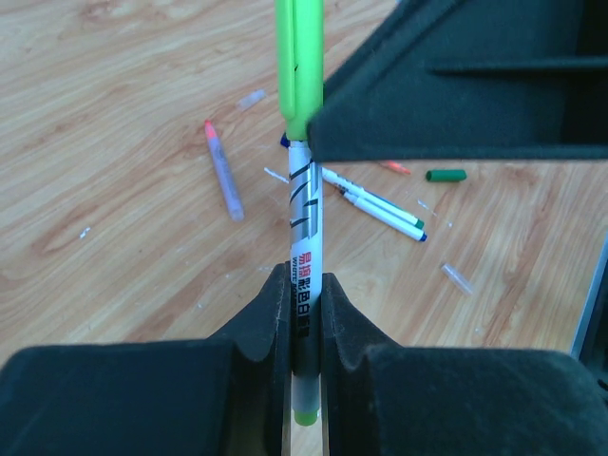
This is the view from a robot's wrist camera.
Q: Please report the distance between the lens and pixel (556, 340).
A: 32.2 centimetres
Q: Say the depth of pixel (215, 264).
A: 27.7 centimetres
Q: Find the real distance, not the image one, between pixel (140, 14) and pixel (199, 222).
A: 25.8 centimetres
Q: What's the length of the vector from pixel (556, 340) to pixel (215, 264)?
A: 29.9 centimetres
